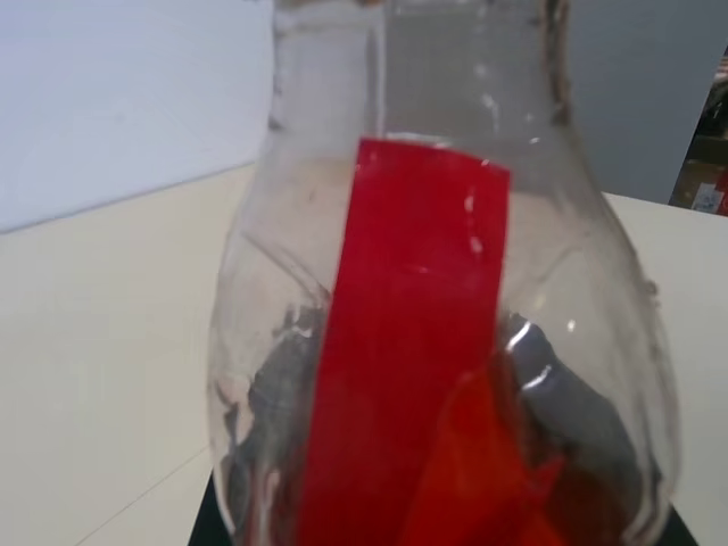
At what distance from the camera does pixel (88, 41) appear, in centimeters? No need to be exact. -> 45 centimeters
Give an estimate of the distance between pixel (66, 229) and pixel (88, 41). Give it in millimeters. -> 191 millimeters
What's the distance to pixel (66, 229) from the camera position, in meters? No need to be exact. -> 0.46 meters
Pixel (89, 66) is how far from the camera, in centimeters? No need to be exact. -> 45 centimeters
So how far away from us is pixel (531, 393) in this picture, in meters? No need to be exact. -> 0.14 meters
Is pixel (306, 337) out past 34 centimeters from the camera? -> No
